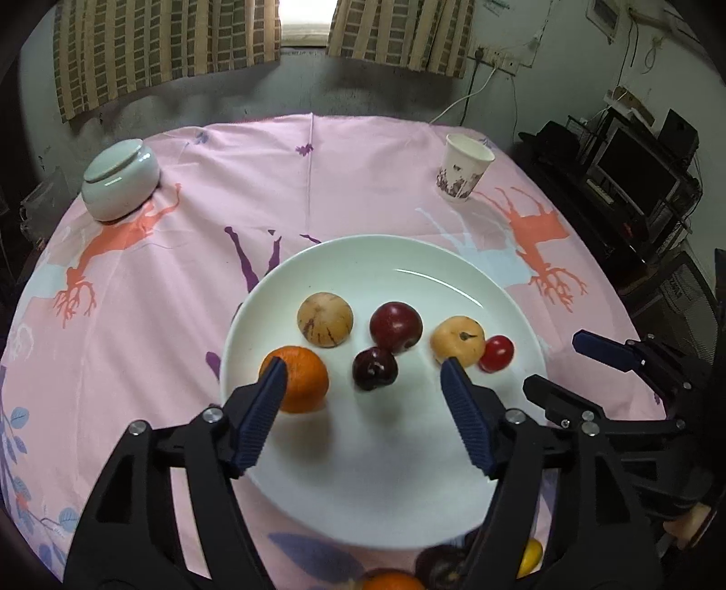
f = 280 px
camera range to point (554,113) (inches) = 35.8
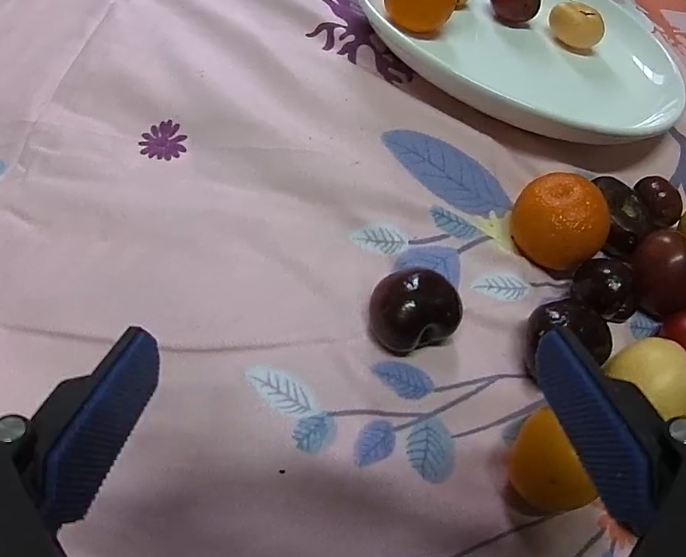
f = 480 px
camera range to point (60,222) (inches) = 7.3
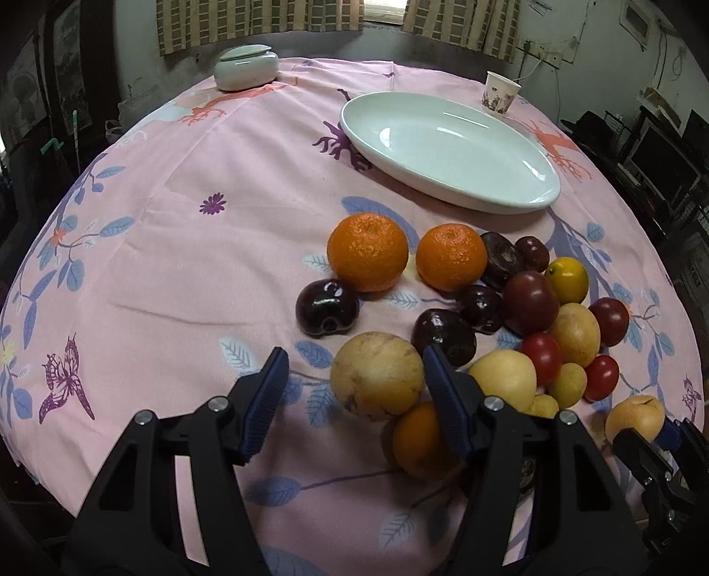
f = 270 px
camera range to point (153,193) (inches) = 8.3
